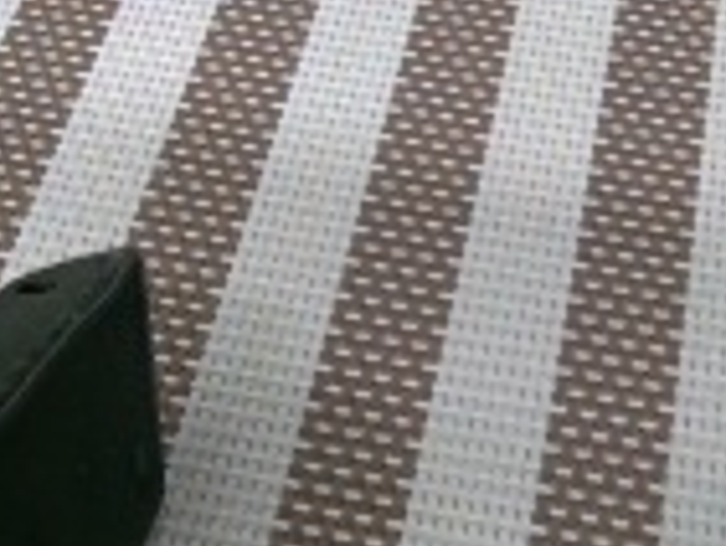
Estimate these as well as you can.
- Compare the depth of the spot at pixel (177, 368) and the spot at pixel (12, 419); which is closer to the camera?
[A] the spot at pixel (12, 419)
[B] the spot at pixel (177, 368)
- [A] the spot at pixel (12, 419)
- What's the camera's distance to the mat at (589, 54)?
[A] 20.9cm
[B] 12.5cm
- [B] 12.5cm
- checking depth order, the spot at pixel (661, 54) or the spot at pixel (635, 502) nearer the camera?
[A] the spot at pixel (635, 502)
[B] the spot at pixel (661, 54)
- [A] the spot at pixel (635, 502)
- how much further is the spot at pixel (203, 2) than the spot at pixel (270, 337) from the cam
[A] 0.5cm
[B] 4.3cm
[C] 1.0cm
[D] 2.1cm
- [D] 2.1cm
